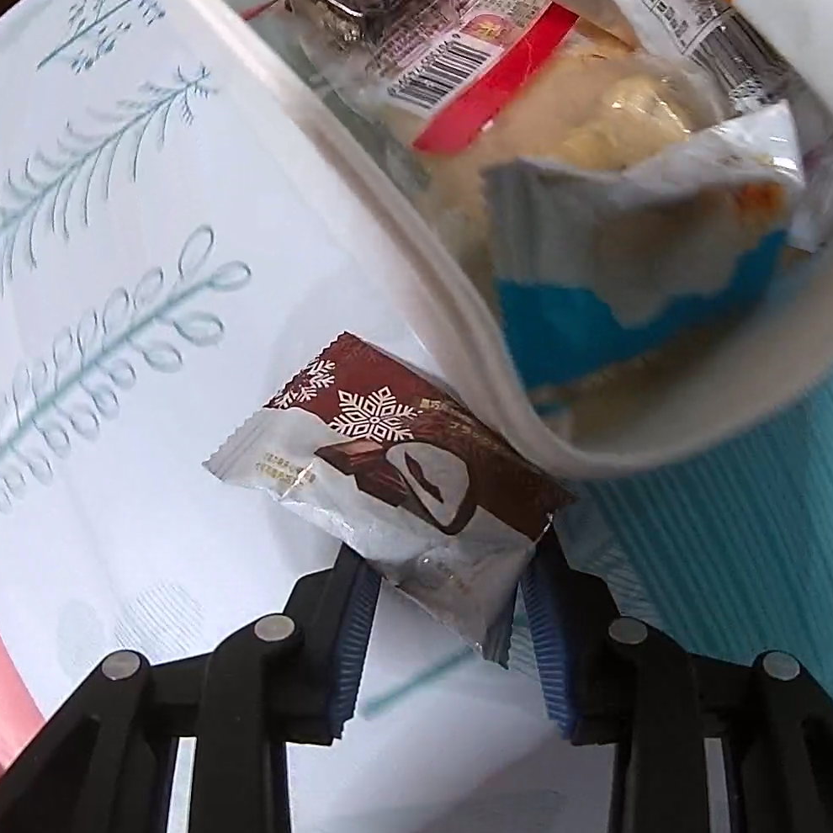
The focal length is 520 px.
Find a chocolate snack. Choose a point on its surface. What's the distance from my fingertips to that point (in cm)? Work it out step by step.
Where the fingertips would meet: pixel (442, 536), depth ≈ 13.1 cm
Chocolate snack: pixel (392, 485), depth ≈ 10.1 cm
Ahead = object depth − fingertip depth = 10.1 − 13.1 = -3.0 cm
Right of the fingertips ≈ -1.0 cm
Down from the fingertips ≈ -1.8 cm
Straight-line distance = √(ahead² + right² + down²) = √((-3.0)² + (-1.0)² + (-1.8)²) = 3.6 cm
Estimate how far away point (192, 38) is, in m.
0.148
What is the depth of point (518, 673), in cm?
11.8
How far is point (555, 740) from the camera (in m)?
0.115
